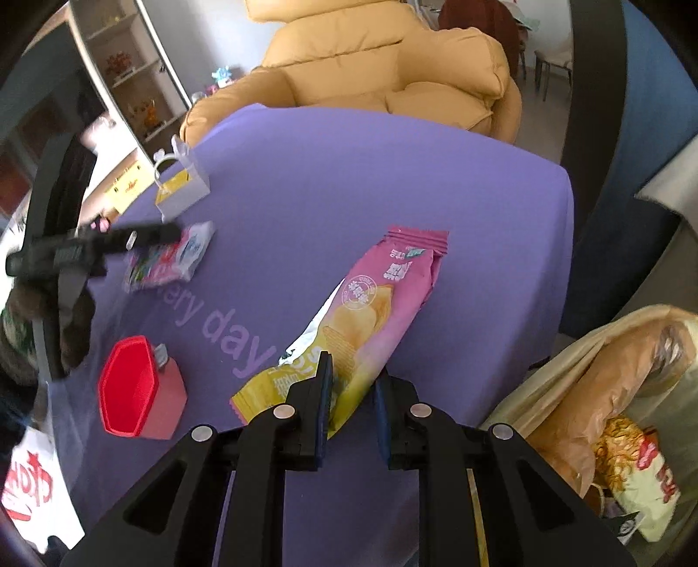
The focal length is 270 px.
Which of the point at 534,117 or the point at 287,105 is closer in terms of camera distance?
the point at 287,105

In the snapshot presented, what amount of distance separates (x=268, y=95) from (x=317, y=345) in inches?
28.59

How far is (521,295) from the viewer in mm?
129

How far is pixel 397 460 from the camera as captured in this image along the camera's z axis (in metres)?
0.064

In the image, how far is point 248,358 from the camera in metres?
0.144

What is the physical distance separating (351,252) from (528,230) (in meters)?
0.121

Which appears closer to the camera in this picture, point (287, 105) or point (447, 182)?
point (447, 182)

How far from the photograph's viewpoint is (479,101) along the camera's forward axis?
1.085 feet

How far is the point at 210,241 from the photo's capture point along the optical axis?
0.213 metres

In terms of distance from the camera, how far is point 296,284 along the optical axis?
16.5 centimetres

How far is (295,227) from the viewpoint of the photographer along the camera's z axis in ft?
0.638

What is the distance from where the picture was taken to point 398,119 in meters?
0.262

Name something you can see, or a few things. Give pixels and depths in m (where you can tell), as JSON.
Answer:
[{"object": "purple tablecloth", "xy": [349, 174], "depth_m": 0.217}, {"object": "plastic bag", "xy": [611, 384]}, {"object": "yellow armchair", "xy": [393, 65], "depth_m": 0.565}, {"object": "tissue pack", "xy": [175, 259], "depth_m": 0.196}, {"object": "red open container", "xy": [131, 388], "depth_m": 0.140}]

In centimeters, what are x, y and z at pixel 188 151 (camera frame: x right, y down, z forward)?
(-18.2, -16.0, 23.3)

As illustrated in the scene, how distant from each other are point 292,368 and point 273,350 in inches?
1.58

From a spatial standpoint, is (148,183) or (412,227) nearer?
(412,227)

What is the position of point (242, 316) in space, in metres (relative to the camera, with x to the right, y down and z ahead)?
(-0.068, 0.014, 0.162)

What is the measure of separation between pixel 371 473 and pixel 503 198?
19.5cm
